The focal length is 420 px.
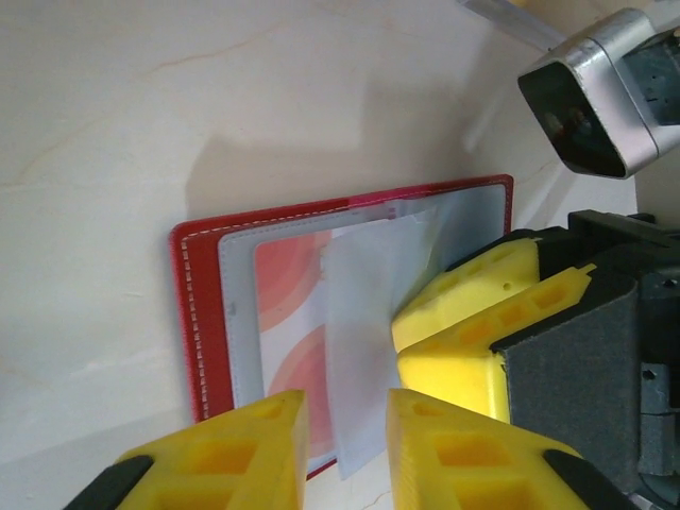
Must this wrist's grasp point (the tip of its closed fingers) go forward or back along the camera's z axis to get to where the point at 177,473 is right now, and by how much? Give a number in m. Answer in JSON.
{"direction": "back", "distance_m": 0.034}

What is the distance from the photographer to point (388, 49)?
0.455 feet

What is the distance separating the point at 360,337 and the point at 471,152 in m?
0.092

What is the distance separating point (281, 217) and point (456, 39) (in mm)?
99

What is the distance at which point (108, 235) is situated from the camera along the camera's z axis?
100 mm

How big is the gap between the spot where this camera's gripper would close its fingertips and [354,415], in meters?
0.074

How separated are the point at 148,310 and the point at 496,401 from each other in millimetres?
94

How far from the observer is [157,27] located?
9.7 cm

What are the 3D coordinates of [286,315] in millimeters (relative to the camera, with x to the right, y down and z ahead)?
(-17, 19, 128)

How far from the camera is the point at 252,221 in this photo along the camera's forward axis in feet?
0.394

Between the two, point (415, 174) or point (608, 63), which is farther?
point (415, 174)

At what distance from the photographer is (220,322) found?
117mm

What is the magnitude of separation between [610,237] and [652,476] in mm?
72

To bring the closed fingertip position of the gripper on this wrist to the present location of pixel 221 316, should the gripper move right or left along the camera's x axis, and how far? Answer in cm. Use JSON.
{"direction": "left", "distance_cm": 3.5}

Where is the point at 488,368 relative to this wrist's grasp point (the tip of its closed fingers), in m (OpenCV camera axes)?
(0.036, -0.006, 0.013)

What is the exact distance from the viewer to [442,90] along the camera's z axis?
0.159m

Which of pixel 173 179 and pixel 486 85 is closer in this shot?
pixel 173 179

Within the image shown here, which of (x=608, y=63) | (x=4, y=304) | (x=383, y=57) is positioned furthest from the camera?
(x=383, y=57)

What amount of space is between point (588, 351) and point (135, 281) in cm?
11.6

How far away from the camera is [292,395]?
8.6 centimetres

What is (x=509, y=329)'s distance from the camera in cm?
11.1

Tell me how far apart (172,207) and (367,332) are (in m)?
0.081

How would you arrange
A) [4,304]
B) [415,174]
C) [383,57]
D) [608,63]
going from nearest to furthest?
[4,304] < [608,63] < [383,57] < [415,174]

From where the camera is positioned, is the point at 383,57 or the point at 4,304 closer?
the point at 4,304

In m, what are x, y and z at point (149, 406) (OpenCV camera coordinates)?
(-0.054, 0.043, 0.117)

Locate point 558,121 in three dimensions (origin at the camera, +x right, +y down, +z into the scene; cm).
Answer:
(7.3, -4.5, 13.9)

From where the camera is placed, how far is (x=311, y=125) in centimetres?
12.8
